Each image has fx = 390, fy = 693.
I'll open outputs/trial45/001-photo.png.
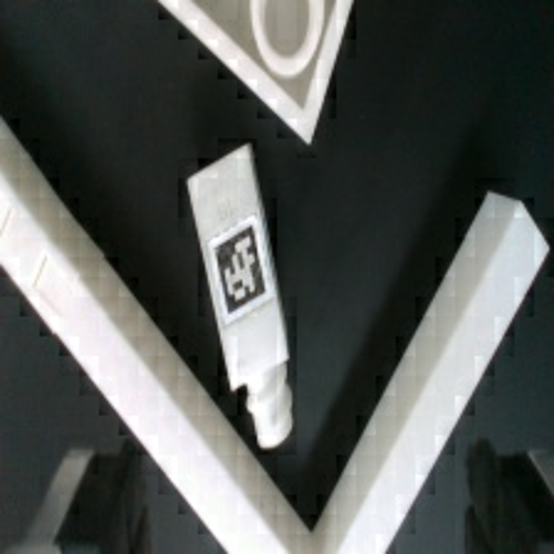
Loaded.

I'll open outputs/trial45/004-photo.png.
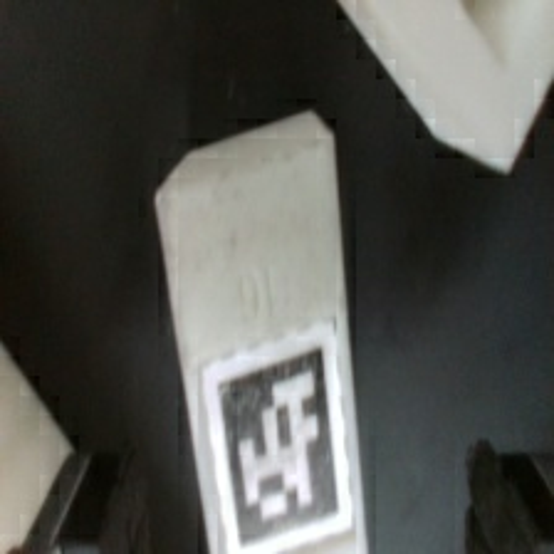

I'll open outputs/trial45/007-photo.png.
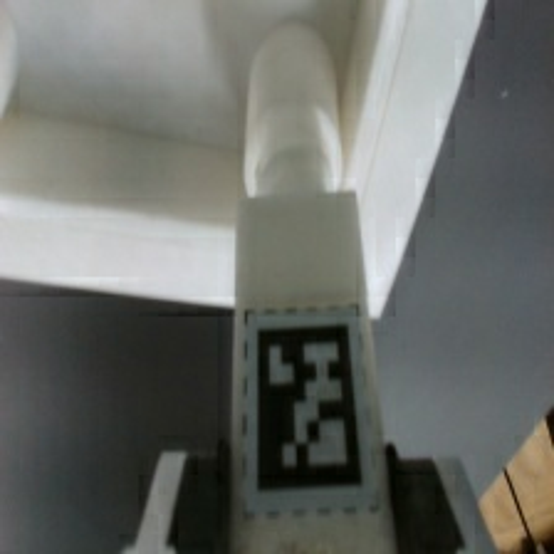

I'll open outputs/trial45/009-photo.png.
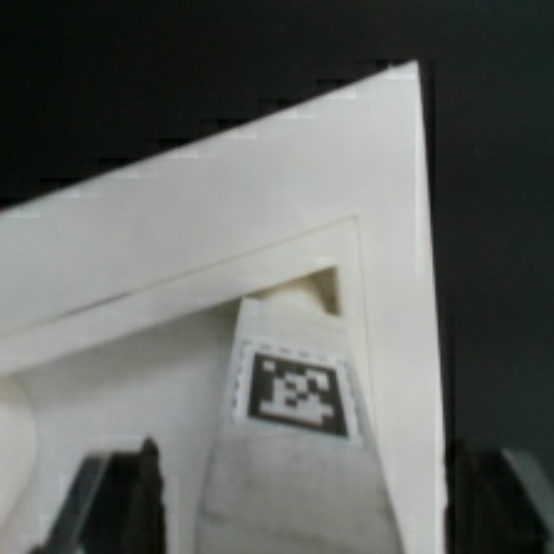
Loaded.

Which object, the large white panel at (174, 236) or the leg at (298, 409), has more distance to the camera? the large white panel
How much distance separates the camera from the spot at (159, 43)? ~13.3 cm
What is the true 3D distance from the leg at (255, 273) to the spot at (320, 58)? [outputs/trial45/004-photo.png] ~3.8 cm
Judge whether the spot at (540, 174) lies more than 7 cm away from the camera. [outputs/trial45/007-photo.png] yes
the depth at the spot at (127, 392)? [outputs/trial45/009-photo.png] ~14.9 cm
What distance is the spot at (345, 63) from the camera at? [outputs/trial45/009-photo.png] ~13.3 cm
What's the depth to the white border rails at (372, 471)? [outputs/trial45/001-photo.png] ~20.7 cm
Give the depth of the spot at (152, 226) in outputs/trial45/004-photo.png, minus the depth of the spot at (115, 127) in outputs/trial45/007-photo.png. -6.1 cm
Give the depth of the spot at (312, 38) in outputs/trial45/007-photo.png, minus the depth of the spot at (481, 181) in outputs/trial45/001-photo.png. -7.8 cm
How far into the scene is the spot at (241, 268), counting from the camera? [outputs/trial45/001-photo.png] ~18.7 cm
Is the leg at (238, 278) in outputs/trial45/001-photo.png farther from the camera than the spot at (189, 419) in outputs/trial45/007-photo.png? no
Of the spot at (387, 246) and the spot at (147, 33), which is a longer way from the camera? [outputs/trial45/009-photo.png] the spot at (147, 33)
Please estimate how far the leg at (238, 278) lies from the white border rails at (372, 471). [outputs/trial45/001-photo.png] ~9.1 cm
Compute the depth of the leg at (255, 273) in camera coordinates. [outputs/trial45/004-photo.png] ~6.7 cm
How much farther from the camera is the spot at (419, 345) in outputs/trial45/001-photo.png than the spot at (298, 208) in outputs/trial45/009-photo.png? 10.4 cm
